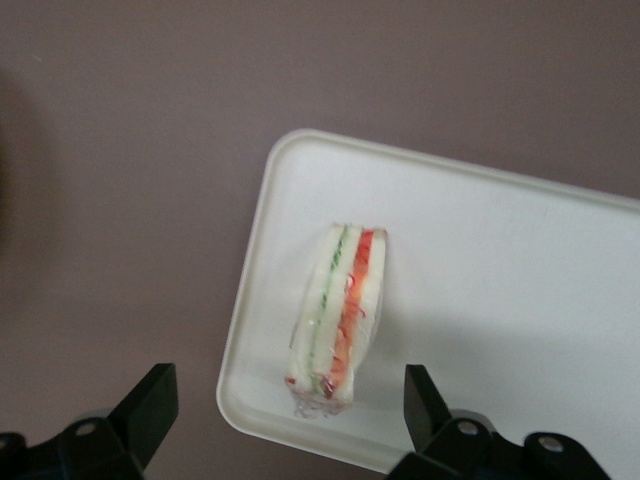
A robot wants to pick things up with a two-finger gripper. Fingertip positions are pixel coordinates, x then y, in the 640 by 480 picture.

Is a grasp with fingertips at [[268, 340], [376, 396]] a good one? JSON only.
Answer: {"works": true}

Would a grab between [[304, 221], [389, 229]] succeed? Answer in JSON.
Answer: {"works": false, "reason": "slips"}

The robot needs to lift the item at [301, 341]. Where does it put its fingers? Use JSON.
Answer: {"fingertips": [[273, 320], [394, 344]]}

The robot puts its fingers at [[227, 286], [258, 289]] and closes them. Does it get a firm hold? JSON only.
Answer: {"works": true}

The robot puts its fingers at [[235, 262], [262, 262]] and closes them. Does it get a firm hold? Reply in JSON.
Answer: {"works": true}

